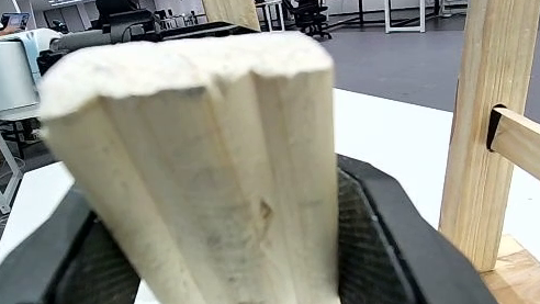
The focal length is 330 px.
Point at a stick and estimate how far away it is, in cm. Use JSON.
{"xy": [194, 144], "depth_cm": 5.6}
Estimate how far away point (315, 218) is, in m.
0.066
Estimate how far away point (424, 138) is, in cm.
44.6
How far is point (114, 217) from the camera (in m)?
0.061
